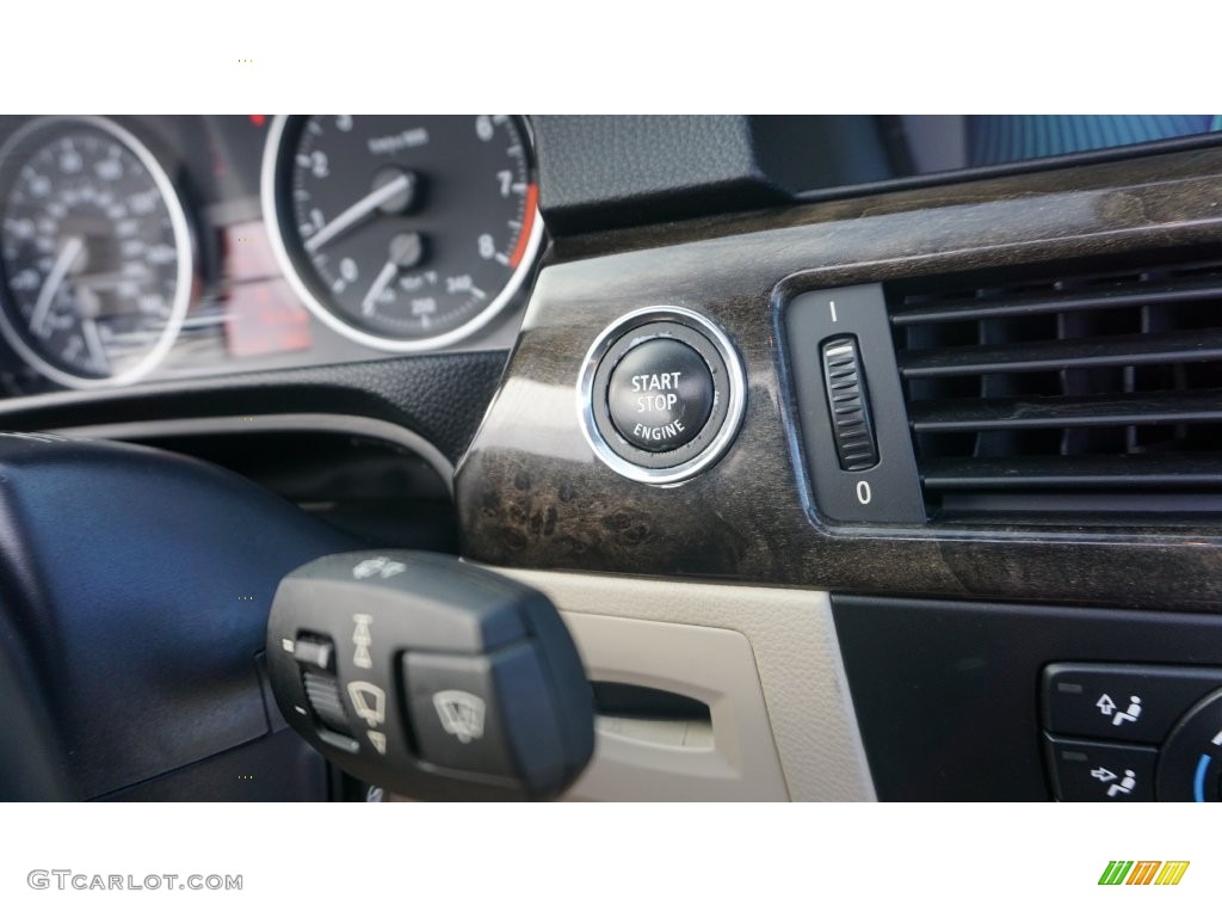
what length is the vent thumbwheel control 27 mm.
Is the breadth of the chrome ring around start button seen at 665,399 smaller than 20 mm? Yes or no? No.
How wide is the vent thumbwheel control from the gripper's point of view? 9 mm.
